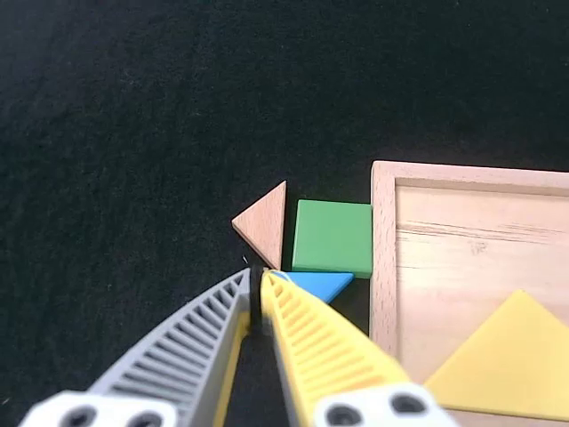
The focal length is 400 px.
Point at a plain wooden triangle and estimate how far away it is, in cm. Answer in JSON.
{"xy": [265, 230], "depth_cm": 19.0}
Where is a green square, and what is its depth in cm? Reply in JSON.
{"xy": [332, 236], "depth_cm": 18.6}
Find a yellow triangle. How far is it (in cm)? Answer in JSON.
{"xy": [508, 357], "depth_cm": 16.0}
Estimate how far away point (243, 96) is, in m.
0.238
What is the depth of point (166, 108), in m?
0.235
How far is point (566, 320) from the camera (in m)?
0.168
